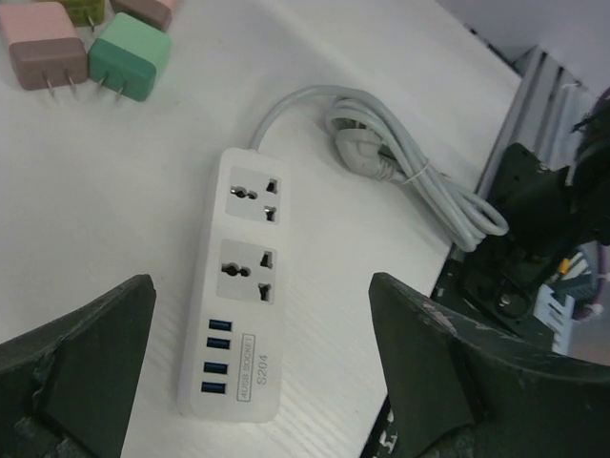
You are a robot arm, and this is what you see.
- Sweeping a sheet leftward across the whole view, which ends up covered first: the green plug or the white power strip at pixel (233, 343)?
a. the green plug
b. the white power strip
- b
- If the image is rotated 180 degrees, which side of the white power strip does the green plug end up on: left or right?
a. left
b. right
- b
